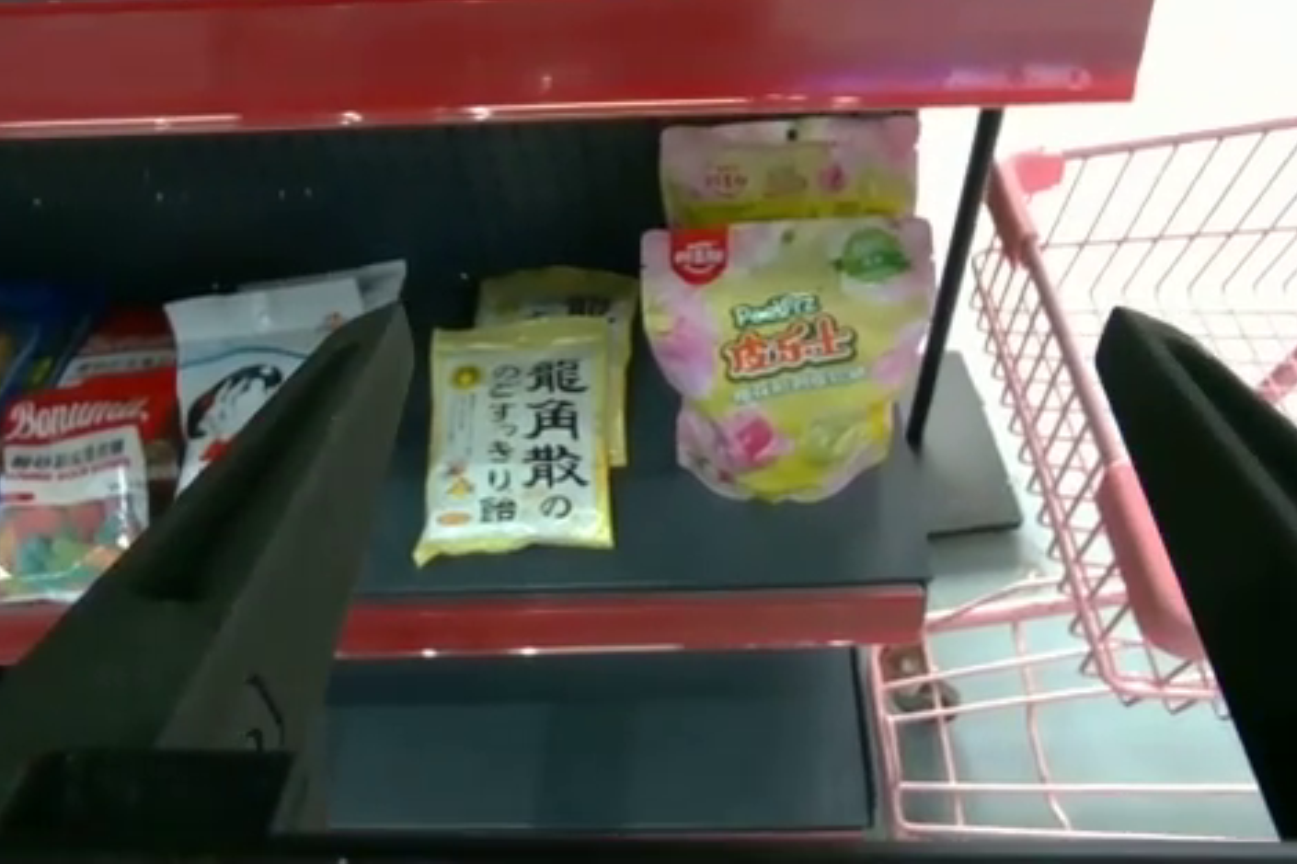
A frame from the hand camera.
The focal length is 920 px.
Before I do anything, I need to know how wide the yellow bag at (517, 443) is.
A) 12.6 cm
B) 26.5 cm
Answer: A
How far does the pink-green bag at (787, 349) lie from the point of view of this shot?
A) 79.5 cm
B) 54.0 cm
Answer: B
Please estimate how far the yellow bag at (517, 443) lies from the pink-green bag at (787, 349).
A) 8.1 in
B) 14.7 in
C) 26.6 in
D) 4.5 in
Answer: A
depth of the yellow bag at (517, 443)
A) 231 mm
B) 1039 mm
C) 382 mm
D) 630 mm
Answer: D
